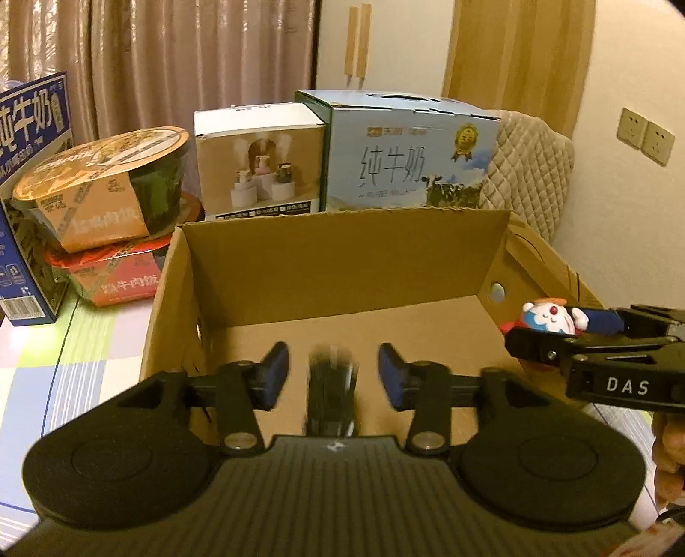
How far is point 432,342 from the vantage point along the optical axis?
1.061 ft

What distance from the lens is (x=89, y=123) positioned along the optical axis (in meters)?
0.839

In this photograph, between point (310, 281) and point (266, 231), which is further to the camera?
point (310, 281)

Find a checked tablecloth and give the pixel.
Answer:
(64,355)

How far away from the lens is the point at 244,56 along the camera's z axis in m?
0.939

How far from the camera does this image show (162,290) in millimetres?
178

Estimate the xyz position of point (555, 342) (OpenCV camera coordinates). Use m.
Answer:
(0.113, 0.036, 0.132)

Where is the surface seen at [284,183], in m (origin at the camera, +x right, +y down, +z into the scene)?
(-0.053, -0.093, 0.325)

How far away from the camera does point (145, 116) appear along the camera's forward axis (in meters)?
0.947

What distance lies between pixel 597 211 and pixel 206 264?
0.915 metres

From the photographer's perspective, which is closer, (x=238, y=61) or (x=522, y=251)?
(x=522, y=251)

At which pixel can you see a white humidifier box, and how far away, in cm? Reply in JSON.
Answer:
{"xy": [257, 162], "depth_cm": 29.8}

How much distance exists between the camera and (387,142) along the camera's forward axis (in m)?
0.335

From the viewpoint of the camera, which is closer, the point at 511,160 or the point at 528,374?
the point at 528,374

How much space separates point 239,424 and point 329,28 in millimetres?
1171

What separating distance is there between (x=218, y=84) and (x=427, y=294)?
1.121 m

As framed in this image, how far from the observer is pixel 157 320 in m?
0.161

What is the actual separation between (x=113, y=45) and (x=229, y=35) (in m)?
0.445

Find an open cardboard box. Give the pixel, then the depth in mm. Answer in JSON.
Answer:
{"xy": [342, 257], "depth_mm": 290}

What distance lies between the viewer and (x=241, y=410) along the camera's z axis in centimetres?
7.2
